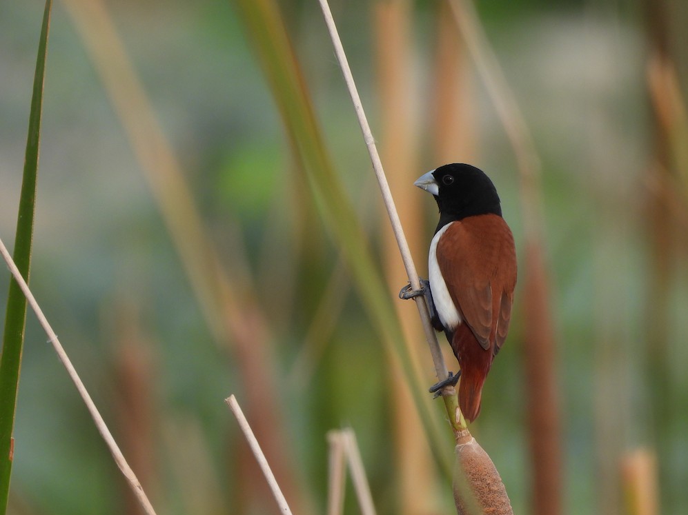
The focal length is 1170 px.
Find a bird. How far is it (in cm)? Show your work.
Position in the image: (469, 274)
Edges: (464, 165), (475, 418)
Size in the image = sqrt((475 - 464)^2 + (418 - 165)^2) = 253 px
Actual size: about 11.4 cm
Distance from the camera = focal length * actual size / size in the image = 1170 * 11.4 / 253 = 52.7 cm
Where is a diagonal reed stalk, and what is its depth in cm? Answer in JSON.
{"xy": [280, 502], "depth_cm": 42.6}
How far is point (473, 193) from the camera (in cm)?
59.7
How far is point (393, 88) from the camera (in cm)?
67.4
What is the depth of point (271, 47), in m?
0.355
